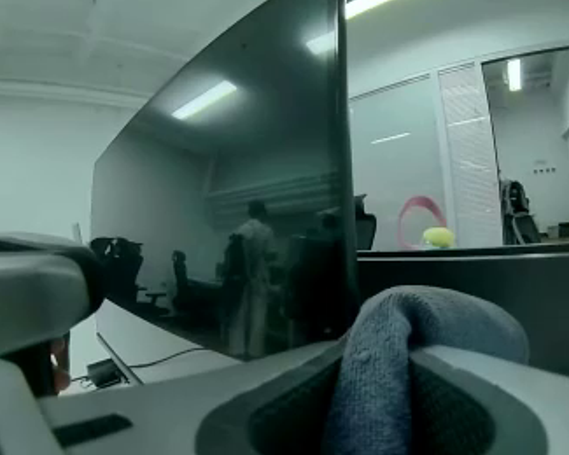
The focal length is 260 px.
> From the camera, how far is the spot at pixel (484, 86)? Reply in plain English.
The distance from the camera to the spot at pixel (484, 86) is 1.73m.
> Report the depth difference of the spot at pixel (424, 32) with respect to the spot at pixel (258, 90). Reply in plain English.
With the spot at pixel (258, 90) set to zero depth, the spot at pixel (424, 32) sits at 1.88m.
> farther from camera: the spot at pixel (482, 151) or the spot at pixel (389, 2)? Reply in plain English.
Of the two, the spot at pixel (482, 151) and the spot at pixel (389, 2), the farther is the spot at pixel (389, 2).
> What is the distance between the camera and the spot at pixel (536, 4)? Reply in plain English.
The distance between the lens and the spot at pixel (536, 4) is 1.17m.
> How far off is the spot at pixel (510, 42) from whoever took this picture? Reply in plain English.
The z-distance from the camera to the spot at pixel (510, 42) is 1.46m.
> Please give distance of the spot at pixel (482, 151) from the spot at pixel (510, 42). Reply in plain English.
The spot at pixel (482, 151) and the spot at pixel (510, 42) sit about 1.11m from each other.
